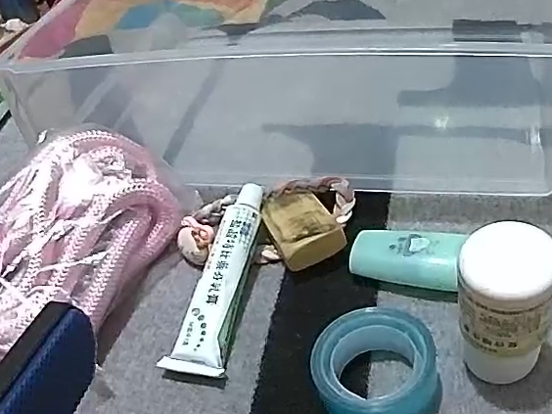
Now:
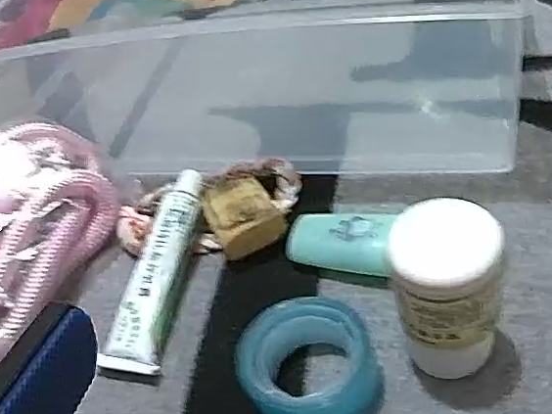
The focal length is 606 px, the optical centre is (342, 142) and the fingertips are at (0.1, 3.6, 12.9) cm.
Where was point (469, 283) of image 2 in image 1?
[534, 297]
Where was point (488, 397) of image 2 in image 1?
[536, 401]
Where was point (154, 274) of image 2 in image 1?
[220, 282]
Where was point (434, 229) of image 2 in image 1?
[501, 248]
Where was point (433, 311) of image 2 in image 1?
[499, 322]
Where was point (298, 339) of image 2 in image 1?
[362, 346]
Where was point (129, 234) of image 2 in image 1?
[191, 243]
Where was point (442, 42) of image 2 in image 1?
[485, 72]
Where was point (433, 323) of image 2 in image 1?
[497, 332]
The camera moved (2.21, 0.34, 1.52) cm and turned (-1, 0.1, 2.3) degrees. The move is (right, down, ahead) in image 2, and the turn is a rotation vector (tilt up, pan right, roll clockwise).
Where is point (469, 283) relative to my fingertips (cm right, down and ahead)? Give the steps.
In image 1: (534, 297)
Lens distortion: too large to triangulate
Depth: about 13.5 cm
Right of the camera: about 2.9 cm
Down from the camera: about 3.3 cm
Offset = (right, down, depth) - fingertips = (2.9, 3.3, 13.5) - (0.1, 3.6, 12.9) = (2.8, -0.3, 0.6) cm
Between the fingers? maybe
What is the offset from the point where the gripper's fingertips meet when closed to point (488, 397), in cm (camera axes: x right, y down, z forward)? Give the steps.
In image 1: (536, 401)
Lens distortion: too large to triangulate
Depth: about 15.5 cm
Right of the camera: about 4.1 cm
Down from the camera: about 7.1 cm
Offset = (right, down, depth) - fingertips = (4.1, 7.1, 15.5) - (0.1, 3.6, 12.9) = (4.0, 3.5, 2.6) cm
Between the fingers? no
